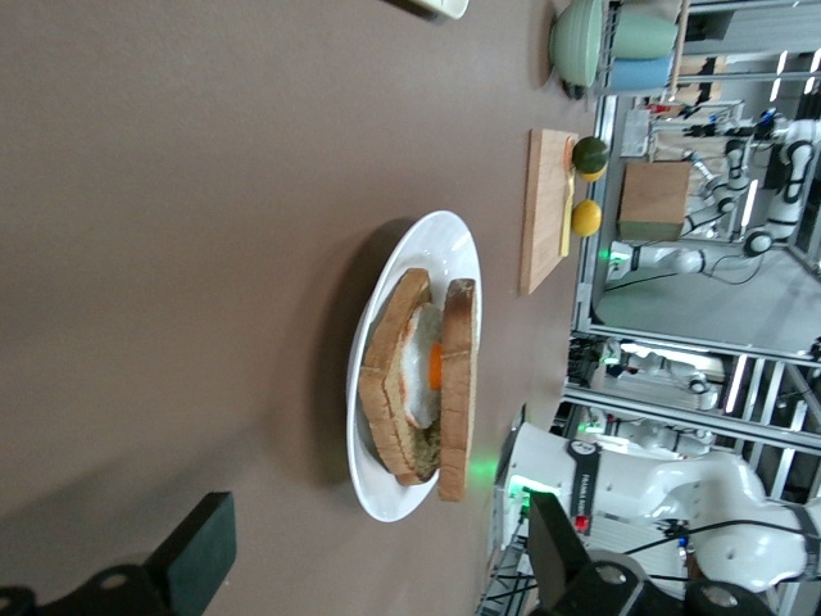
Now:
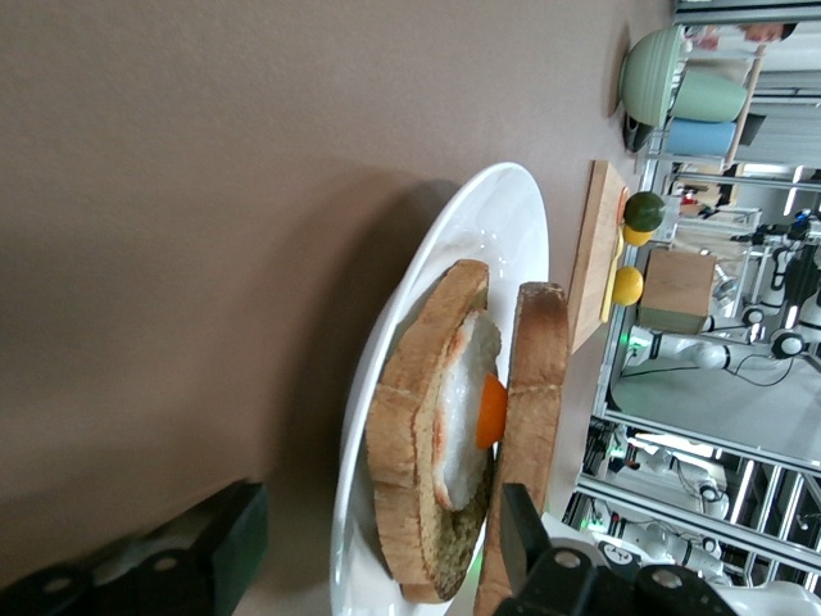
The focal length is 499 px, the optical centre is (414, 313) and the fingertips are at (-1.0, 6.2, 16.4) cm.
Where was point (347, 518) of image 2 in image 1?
[354, 438]
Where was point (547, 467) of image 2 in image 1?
[468, 398]
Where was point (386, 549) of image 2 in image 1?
[382, 455]
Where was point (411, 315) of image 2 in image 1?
[379, 315]
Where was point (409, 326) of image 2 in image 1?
[378, 324]
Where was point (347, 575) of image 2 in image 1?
[360, 472]
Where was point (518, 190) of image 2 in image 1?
[446, 223]
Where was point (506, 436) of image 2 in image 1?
[442, 383]
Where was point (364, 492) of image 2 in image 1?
[364, 424]
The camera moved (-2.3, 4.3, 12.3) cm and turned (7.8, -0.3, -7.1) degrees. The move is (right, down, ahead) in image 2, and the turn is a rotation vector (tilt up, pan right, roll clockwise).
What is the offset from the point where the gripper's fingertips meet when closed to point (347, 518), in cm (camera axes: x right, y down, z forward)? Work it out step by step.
Match in image 1: (354, 438)
Lens distortion: small, but there's too little parallax to triangulate reliably
Depth by eye ≈ 14.4 cm
Right of the camera = (x - centre x) × depth / focal length = (347 - 414) × 14.4 / 499 = -1.9 cm
Down from the camera = (y - centre y) × depth / focal length = (518 - 313) × 14.4 / 499 = 5.9 cm
From the fingertips = (right, down, depth) - fingertips = (-1.9, 5.9, 14.4) - (-1.0, 6.2, 16.4) = (-0.9, -0.3, -2.0) cm
Between the fingers? yes
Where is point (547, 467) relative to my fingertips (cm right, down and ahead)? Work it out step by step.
Match in image 1: (468, 398)
Lens distortion: small
Corrected for the turn = (468, 398) rotated by (-7.8, 0.3, 7.1) degrees = (457, 476)
Disparity in x = 457 - 547 = -90 px
Pixels from centre = 457 - 414 = 43 px
Depth = (focal length × move right - pixels from centre × move ahead) / disparity = (499 × (-2.3) - 43 × 12.3) / (-90) = (-1147.7 - 528.9) / (-90) = -1676.6 / (-90) = 18.6 cm
Right of the camera = (x - centre x) × depth / focal length = (547 - 414) × 18.6 / 499 = 5.0 cm
Down from the camera = (y - centre y) × depth / focal length = (467 - 313) × 18.6 / 499 = 5.7 cm
From the fingertips = (right, down, depth) - fingertips = (5.0, 5.7, 18.6) - (-1.0, 6.2, 16.4) = (6.0, -0.5, 2.2) cm
Between the fingers? no
